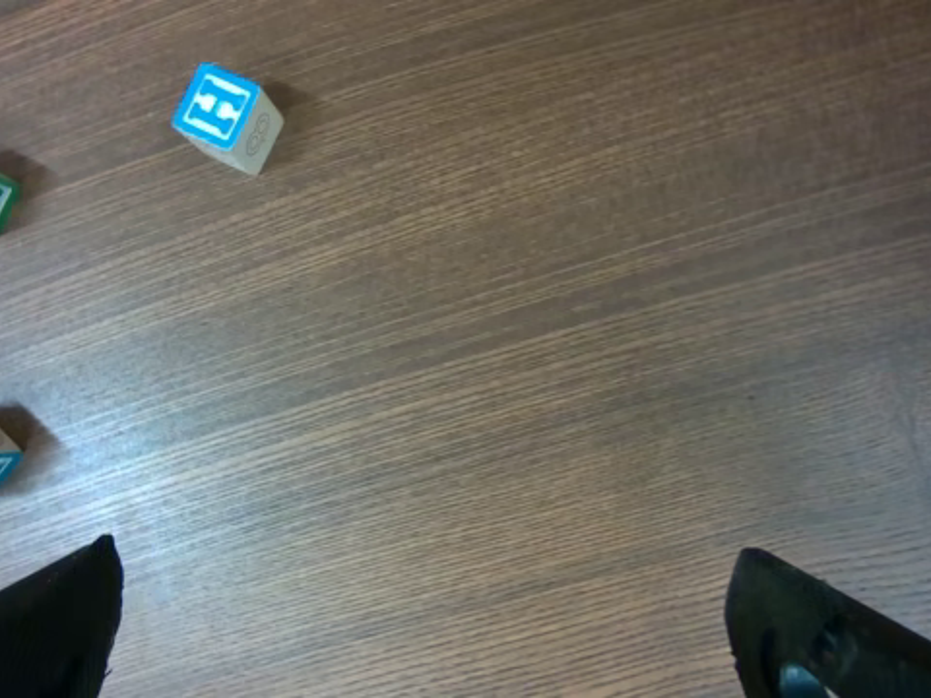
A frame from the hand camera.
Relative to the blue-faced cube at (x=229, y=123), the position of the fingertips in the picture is lower.
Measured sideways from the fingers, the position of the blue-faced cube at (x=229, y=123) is 8.2 centimetres to the left.
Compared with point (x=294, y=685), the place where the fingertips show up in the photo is higher.
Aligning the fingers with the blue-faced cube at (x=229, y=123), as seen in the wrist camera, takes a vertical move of 4.8 centimetres up.
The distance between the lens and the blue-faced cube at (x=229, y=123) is 25.9 centimetres.
